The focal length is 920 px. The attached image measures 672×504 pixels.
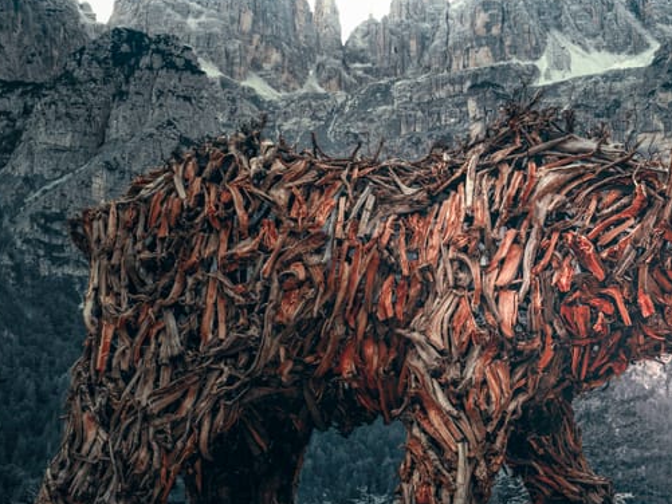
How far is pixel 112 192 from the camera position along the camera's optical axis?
31.2 m

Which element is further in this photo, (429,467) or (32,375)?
(32,375)

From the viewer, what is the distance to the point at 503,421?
7.28 metres

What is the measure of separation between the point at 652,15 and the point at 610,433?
40451 mm

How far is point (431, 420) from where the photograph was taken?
23.8 ft

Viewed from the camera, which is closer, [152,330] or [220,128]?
[152,330]

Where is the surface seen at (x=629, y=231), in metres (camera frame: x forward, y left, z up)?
(7.72, -2.53, 0.18)

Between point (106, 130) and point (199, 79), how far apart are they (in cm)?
379

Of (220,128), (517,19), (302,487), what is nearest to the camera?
(302,487)

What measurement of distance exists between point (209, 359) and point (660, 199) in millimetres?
4199

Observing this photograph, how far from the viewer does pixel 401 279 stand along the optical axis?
8.19 m

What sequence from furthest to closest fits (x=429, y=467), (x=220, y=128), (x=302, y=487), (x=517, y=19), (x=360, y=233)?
(x=517, y=19), (x=220, y=128), (x=302, y=487), (x=360, y=233), (x=429, y=467)

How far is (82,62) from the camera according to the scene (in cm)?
3711

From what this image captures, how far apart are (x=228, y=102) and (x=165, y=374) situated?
30020 mm

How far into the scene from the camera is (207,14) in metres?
56.2

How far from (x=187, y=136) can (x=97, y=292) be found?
23.5 meters

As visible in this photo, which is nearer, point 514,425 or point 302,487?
point 514,425

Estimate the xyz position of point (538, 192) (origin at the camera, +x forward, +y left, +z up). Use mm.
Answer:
(7885, -1761, 522)

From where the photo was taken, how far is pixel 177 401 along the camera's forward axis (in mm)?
8373

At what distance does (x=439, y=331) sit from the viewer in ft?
24.7

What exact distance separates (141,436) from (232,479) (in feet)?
5.56

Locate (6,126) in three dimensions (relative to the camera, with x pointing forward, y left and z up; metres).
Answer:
(34.68, 11.55, 4.42)

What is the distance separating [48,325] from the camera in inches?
888
